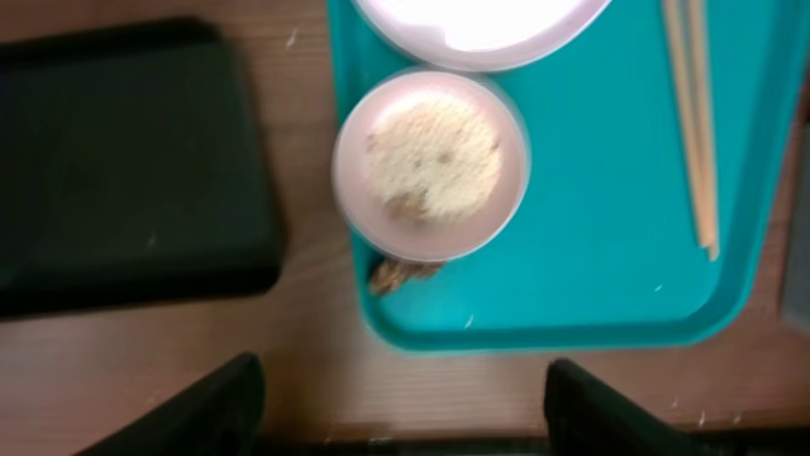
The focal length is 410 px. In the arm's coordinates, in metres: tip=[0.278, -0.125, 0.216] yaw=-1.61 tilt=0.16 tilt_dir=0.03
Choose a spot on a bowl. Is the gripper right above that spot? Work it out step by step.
Bowl: at (411, 241)
Where the gripper would land: (408, 191)
Gap right in the image ≈ 0.002 m
Gap up in the image ≈ -0.032 m
Image right, in the arm's axes = (cos(yaw), sin(yaw)) = (cos(-1.61), sin(-1.61)) = (-0.039, -0.999)
Image up, in the arm's axes = (-sin(yaw), cos(yaw)) = (0.999, -0.039)
Move = gap right × image right + gap up × image up = 0.002 × (-0.039, -0.999) + (-0.032) × (0.999, -0.039) = (-0.032, -0.001) m
Goal = tip + move = (0.278, -0.125) + (-0.032, -0.001) = (0.246, -0.126) m
Distance to move = √((-0.032)² + (-0.001)²) = 0.032 m
Lined up (within 0.02 m)? 0.032 ≥ 0.02, so no
